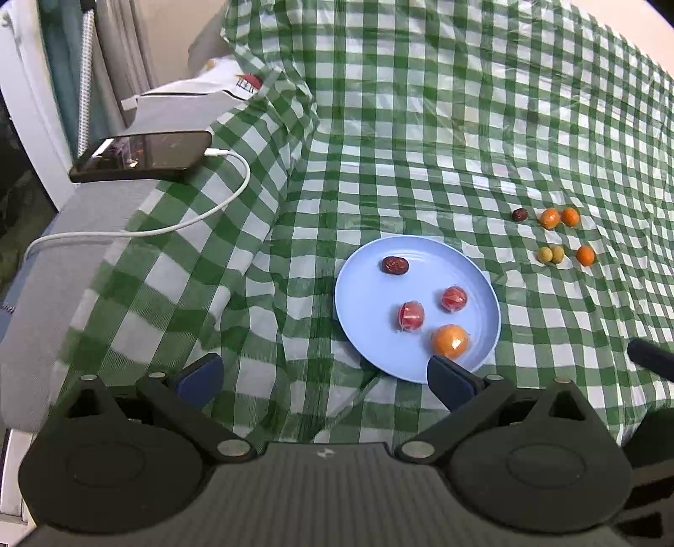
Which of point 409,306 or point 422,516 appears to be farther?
point 409,306

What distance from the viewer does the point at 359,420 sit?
0.909ft

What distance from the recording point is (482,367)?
0.311m

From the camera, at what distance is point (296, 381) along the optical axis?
0.284m

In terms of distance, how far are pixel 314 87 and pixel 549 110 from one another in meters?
0.508

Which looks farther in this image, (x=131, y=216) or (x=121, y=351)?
(x=131, y=216)

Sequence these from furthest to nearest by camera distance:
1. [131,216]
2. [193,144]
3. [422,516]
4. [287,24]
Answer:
[287,24]
[193,144]
[131,216]
[422,516]

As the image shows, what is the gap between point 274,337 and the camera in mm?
282

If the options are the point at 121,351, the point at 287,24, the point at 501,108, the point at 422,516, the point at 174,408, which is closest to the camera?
the point at 422,516

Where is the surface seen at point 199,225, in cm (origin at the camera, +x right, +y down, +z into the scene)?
(-11.7, -5.1, 26.8)

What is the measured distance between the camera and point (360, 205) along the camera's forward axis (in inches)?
18.03

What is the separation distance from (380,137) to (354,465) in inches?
23.52

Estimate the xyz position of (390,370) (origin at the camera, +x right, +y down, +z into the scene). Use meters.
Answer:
(0.061, 0.087, 0.290)

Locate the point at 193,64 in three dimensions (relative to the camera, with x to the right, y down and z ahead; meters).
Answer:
(-0.308, -0.497, 0.542)

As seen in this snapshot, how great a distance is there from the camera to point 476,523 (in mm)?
36

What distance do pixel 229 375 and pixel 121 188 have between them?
0.199m

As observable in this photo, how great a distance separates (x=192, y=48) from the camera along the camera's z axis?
1.735 feet

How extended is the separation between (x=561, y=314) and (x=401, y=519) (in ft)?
1.431

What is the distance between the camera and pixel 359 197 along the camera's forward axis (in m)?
0.471

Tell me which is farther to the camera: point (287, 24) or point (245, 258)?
point (287, 24)

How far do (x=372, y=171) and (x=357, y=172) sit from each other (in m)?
0.026

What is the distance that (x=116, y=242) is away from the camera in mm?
202

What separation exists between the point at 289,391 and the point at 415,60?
0.597 m
